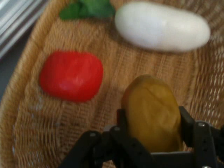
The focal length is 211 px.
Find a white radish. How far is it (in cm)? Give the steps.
Position in the image: (162, 26)
Endpoints: (114, 17), (209, 39)
Apparent span = √((209 - 114)² + (39 - 17)²) = 98 px
Actual span ≈ 13.0 cm
Distance = focal length × actual span / apparent span = 211 × 13.0 / 98 = 28.0 cm
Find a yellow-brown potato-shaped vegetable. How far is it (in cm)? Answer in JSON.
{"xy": [151, 112], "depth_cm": 15.8}
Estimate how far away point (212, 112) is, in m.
0.277
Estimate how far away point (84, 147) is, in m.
0.117
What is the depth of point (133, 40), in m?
0.293
